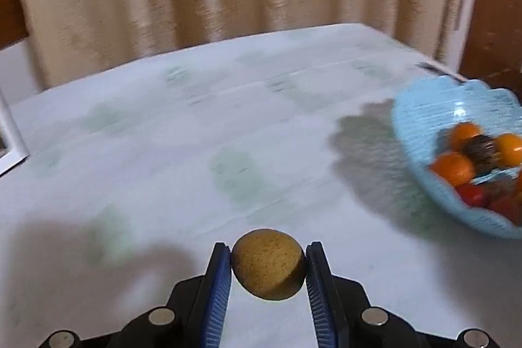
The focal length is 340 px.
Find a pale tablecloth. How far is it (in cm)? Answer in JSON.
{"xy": [160, 144], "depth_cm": 32.6}
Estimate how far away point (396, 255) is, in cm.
22.8
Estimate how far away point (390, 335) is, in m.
0.069
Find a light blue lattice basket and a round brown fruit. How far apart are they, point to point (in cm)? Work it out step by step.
Light blue lattice basket: pixel (426, 111), depth ≈ 31.6 cm
Round brown fruit: pixel (268, 272), depth ≈ 10.9 cm
Difference in the image plane ≈ 18.5 cm
Depth difference = 31.6 - 10.9 = 20.7 cm
Straight-line distance = sqrt(difference in the image plane^2 + depth difference^2) = sqrt(18.5^2 + 20.7^2) = 27.8 cm
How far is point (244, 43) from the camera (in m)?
0.481
